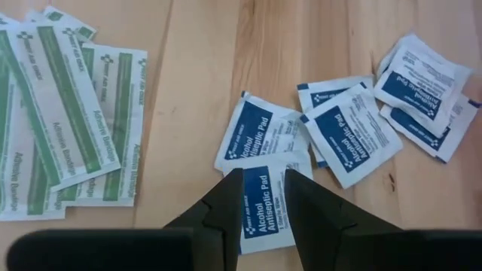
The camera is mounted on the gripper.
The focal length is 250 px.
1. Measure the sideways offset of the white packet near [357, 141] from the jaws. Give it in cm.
right: 6.0
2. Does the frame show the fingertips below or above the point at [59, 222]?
above
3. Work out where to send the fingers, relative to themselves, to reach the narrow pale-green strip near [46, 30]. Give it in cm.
left: 11.9 / up: 6.3 / forward: 5.1
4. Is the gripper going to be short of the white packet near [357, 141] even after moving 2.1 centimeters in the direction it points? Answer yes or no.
yes
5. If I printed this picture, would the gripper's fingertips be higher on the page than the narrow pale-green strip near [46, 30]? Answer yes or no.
no
